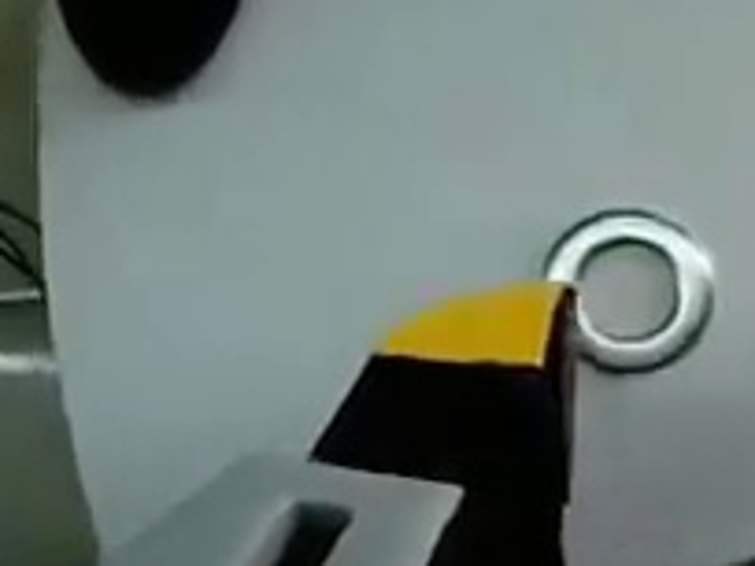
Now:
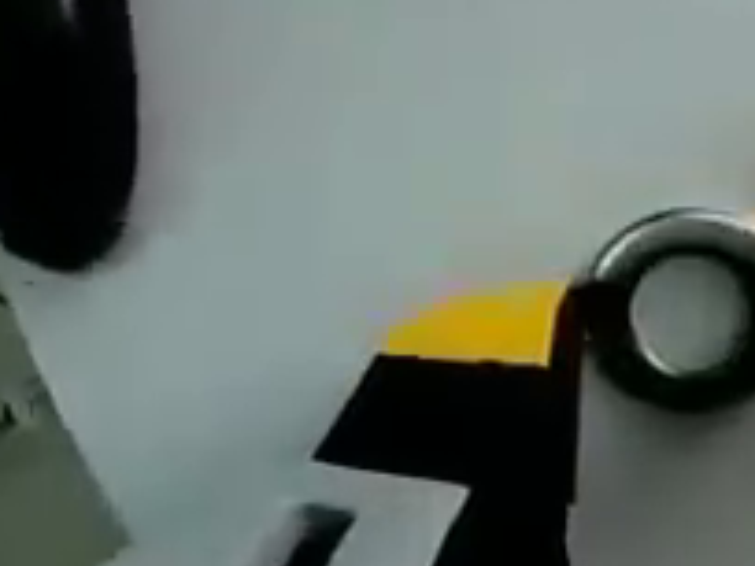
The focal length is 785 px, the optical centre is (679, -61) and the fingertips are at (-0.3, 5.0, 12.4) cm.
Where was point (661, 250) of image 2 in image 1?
[612, 240]
